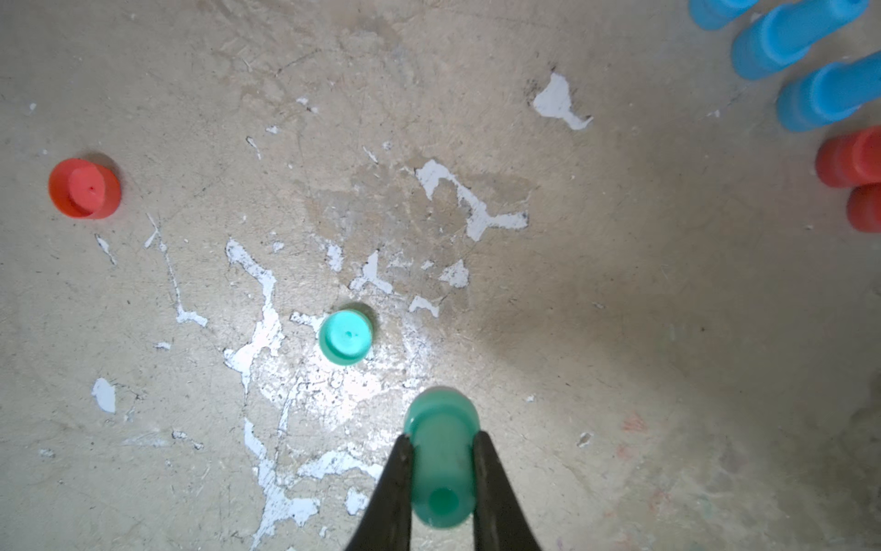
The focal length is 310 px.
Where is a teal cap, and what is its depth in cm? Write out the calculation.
Position in the image: (347, 331)
Edges: (318, 337), (371, 337)
Span in the image = 371 - 318 = 53 px
True span ≈ 2.7 cm
Distance = focal length · true span / span in the image = 310 · 2.7 / 53 = 15.8 cm
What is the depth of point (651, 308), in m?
0.168
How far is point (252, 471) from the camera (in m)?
0.166
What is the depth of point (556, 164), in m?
0.161
